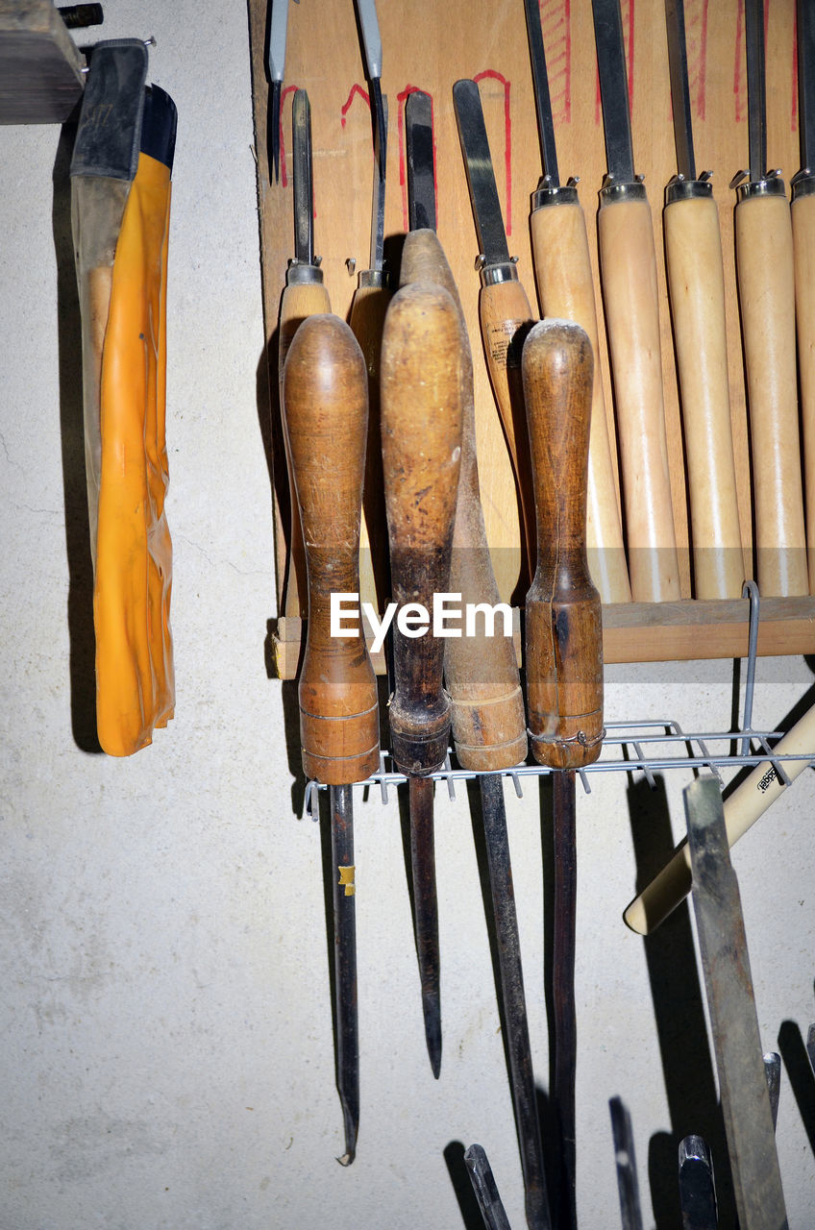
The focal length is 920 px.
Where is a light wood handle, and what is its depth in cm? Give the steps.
Pixel: (472, 574)
Edges: (431, 231), (494, 769)
Apparent span = sqrt((494 - 431)^2 + (769 - 231)^2) = 542 px
True span ≈ 27.9 cm
Depth = focal length * true span / apparent span = 920 * 27.9 / 542 = 47.4 cm
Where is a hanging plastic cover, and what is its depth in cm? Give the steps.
Pixel: (125, 384)
Edges: (119, 39), (130, 753)
Apparent span = sqrt((130 - 119)^2 + (753 - 39)^2) = 714 px
True span ≈ 38.5 cm
Depth = focal length * true span / apparent span = 920 * 38.5 / 714 = 49.6 cm
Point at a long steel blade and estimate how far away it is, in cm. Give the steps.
Pixel: (347, 963)
Edges: (340, 786), (351, 1159)
Apparent span = sqrt((351 - 340)^2 + (1159 - 786)^2) = 373 px
True span ≈ 21.3 cm
Depth = focal length * true span / apparent span = 920 * 21.3 / 373 = 52.5 cm
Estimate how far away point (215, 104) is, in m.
0.59
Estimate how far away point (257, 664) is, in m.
0.63
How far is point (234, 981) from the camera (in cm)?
65.6
